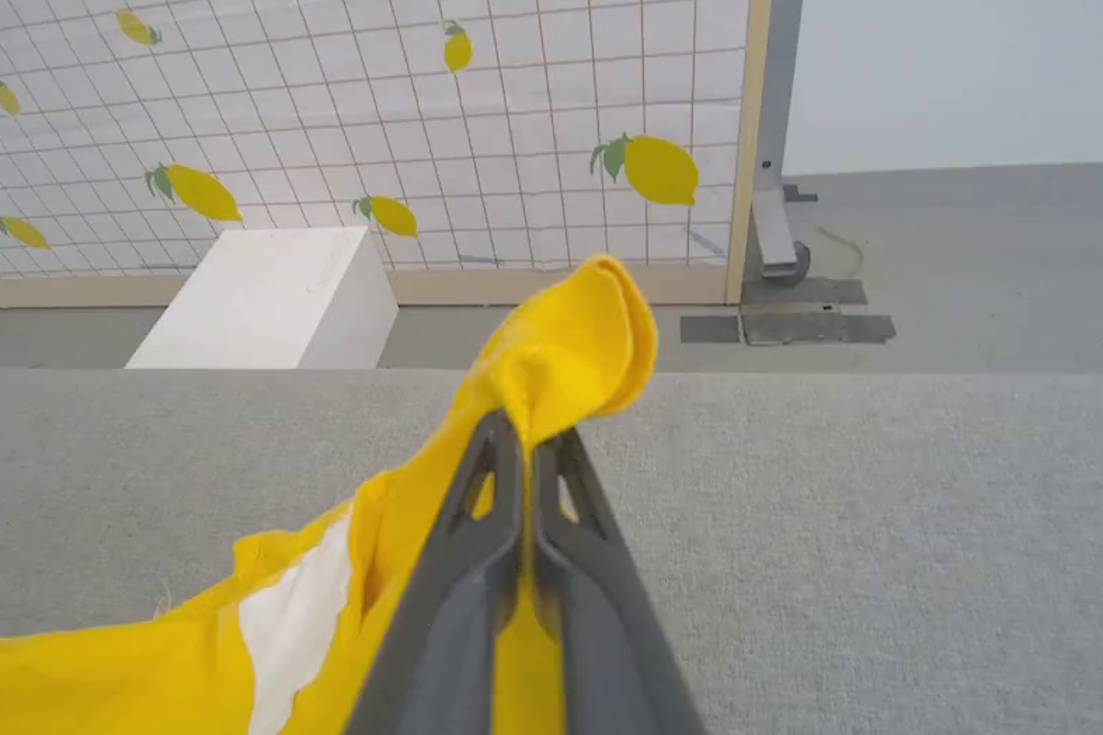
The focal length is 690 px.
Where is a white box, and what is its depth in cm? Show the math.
Pixel: (285, 300)
Edge pixels: (174, 298), (393, 298)
Apparent span = 393 - 174 = 219 px
True span ~ 27.1 cm
Depth = focal length * true span / apparent span = 690 * 27.1 / 219 = 85.4 cm
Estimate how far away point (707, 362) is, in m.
0.81
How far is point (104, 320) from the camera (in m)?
1.08
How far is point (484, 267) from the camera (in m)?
0.90
